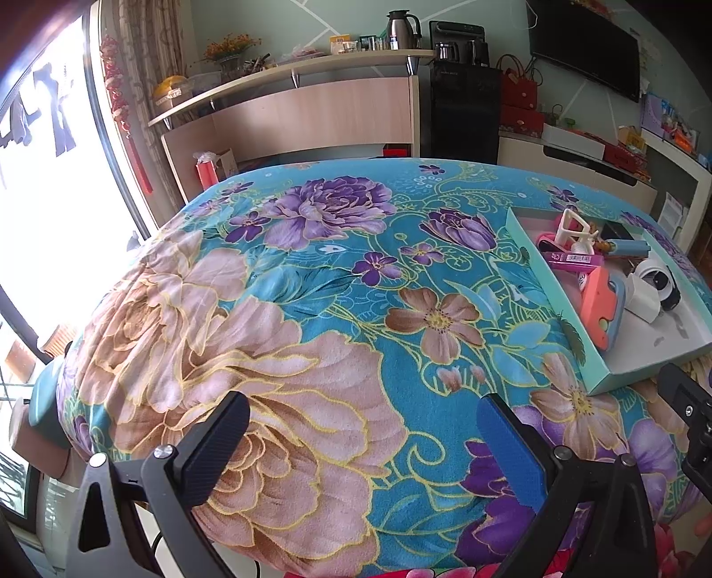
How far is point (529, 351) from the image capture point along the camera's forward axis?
0.579 ft

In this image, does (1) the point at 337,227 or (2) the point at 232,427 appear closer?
(2) the point at 232,427

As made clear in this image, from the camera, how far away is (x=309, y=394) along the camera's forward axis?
17.4cm

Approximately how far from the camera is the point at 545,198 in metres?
0.34

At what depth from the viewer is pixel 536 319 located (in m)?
0.20

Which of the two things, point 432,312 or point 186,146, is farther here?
point 186,146

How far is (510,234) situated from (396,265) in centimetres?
15.5

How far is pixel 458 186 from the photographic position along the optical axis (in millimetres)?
370

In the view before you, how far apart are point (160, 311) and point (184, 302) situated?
0.04m

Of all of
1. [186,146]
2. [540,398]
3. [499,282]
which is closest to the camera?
[540,398]

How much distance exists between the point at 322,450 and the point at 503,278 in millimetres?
213

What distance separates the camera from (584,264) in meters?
0.19

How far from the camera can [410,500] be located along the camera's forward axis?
0.403 ft

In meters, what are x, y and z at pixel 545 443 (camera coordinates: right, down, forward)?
(0.060, 0.042, 0.066)

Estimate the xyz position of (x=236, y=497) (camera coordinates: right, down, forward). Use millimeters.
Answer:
(-77, 113, 128)

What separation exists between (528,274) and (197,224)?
455 millimetres

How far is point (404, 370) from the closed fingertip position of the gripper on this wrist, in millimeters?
58

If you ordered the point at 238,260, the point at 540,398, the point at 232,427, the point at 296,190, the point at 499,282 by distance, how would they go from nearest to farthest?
1. the point at 232,427
2. the point at 540,398
3. the point at 499,282
4. the point at 238,260
5. the point at 296,190

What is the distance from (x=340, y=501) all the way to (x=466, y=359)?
12.3cm

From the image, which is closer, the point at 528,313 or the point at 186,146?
the point at 528,313

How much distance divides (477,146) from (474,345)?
131.8 cm

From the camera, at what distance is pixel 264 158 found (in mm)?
1468

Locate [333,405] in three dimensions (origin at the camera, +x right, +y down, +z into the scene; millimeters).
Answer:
(-18, 58, 167)

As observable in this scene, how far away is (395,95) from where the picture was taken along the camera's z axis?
1069 millimetres

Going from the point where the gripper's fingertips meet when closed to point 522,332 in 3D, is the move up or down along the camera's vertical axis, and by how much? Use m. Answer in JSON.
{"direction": "up", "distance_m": 0.020}

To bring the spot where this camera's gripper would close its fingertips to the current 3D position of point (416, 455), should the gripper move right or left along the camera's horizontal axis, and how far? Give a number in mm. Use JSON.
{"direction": "right", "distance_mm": 32}

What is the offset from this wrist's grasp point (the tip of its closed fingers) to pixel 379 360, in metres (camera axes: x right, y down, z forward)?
(0.013, -0.003, 0.056)
